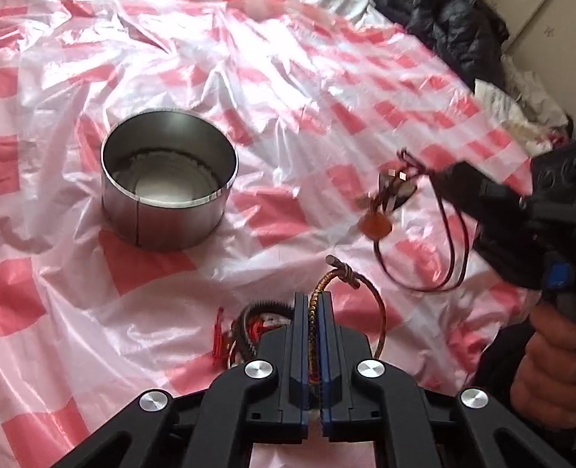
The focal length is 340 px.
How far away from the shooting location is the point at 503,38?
3.183 feet

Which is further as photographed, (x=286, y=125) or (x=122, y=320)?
(x=286, y=125)

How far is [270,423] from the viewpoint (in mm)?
67

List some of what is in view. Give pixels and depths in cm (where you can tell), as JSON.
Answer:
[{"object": "round steel tin", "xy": [170, 184], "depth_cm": 25.1}, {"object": "red-checked plastic sheet", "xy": [8, 91]}, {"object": "braided orange-brown bracelet", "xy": [378, 310]}]

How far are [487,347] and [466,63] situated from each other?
33.59 inches

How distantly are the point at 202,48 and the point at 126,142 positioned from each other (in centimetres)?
24.6

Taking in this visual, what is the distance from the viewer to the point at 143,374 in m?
0.15

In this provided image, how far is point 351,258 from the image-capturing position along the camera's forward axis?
0.918 ft

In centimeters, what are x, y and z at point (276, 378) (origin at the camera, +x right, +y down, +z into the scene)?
(-0.3, 3.6, 7.8)

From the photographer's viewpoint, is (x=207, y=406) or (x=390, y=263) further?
(x=390, y=263)

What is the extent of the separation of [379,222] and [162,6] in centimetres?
53.2

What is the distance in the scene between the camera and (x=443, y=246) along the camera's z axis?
32.3 cm

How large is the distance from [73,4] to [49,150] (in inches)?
13.08

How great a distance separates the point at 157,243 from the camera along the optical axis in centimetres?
21.2

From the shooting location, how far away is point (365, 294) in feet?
0.79

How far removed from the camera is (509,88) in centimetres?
94.7

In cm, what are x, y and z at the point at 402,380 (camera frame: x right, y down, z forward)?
(2.7, 3.6, 7.3)

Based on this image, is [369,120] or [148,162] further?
[369,120]
